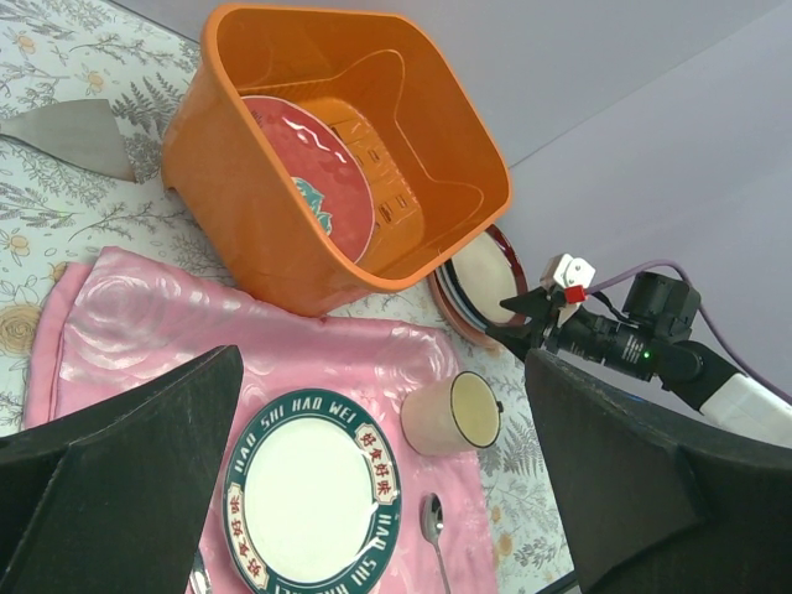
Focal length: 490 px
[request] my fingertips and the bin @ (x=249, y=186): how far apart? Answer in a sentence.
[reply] From the fingertips, the distance to the bin @ (x=249, y=186) comes to 287 mm.
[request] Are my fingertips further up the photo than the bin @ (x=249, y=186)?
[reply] No.
